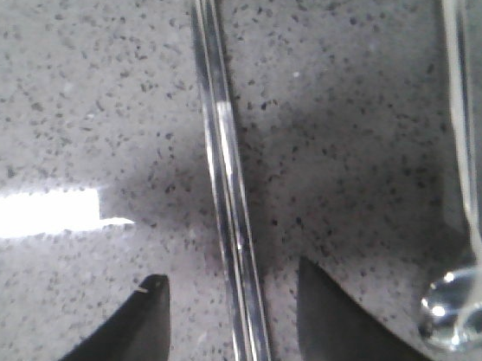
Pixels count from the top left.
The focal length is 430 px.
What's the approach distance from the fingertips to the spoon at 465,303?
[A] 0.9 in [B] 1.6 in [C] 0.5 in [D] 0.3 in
B
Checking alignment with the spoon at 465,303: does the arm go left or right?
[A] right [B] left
A
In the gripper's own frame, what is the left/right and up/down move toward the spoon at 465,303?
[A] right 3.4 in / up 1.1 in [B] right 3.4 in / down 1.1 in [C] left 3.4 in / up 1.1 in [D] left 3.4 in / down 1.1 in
B
